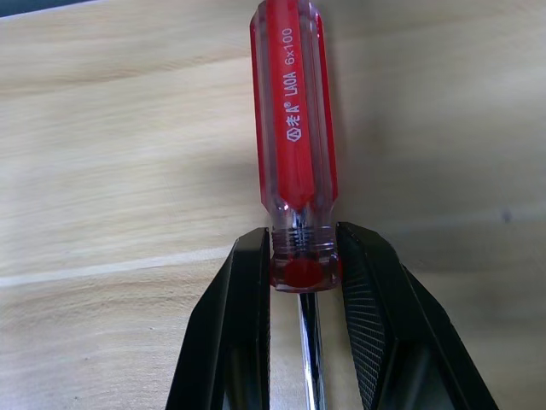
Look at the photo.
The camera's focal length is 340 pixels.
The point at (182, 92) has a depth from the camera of 5 inches.
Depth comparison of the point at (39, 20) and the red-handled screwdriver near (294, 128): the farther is the point at (39, 20).
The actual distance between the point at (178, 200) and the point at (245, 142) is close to 1 inch.
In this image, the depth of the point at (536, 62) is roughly 4 inches.
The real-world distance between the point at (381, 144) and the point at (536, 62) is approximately 2 inches.
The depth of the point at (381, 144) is 4 inches.
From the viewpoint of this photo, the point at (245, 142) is 4 inches away.
